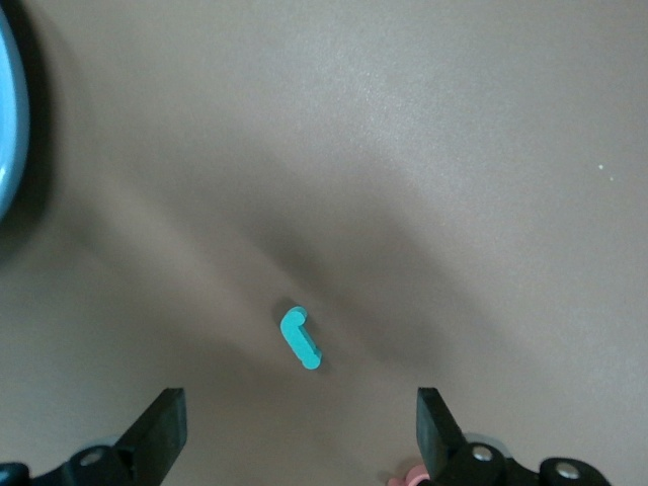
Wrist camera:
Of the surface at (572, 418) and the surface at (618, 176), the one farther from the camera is the surface at (572, 418).
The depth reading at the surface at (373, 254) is 198 mm.
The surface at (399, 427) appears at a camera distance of 218 mm.
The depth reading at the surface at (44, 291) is 217 mm.
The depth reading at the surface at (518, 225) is 189 mm.
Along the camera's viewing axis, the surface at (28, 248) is 212 mm out.
